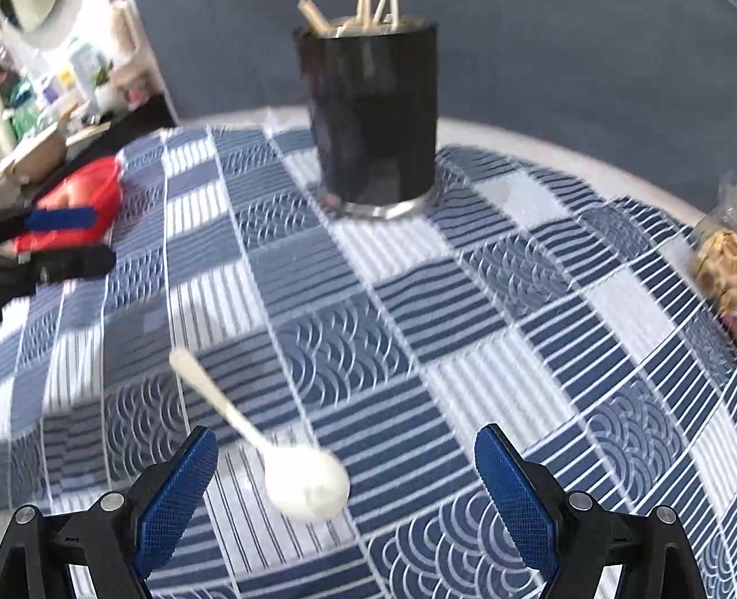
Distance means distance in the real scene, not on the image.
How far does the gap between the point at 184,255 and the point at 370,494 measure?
0.254 m

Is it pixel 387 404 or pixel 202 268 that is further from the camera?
pixel 202 268

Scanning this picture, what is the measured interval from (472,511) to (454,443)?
0.040 metres

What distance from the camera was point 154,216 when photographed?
333 mm

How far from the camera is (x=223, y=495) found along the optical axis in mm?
161

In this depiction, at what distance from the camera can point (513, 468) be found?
83 mm

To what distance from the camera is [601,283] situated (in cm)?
24.0

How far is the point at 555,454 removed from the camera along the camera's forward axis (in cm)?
16.6

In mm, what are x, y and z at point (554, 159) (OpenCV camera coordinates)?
(227, -174, 358)

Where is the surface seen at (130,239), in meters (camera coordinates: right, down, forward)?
(-0.256, -0.073, 0.313)

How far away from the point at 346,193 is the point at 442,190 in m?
0.096

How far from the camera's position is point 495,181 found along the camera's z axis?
1.064ft

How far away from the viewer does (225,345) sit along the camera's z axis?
22.3cm

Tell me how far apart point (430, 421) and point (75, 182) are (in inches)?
17.03

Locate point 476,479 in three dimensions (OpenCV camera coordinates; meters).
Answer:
(0.060, 0.094, 0.163)

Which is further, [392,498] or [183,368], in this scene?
[183,368]

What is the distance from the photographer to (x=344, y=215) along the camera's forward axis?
0.969 ft

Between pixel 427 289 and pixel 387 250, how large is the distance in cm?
4.8

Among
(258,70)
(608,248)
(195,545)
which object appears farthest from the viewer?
(258,70)

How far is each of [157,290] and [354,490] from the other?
9.01 inches

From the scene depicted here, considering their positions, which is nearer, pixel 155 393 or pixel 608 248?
pixel 155 393

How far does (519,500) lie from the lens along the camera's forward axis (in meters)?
0.075

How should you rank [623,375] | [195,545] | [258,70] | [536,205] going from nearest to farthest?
[195,545]
[623,375]
[536,205]
[258,70]
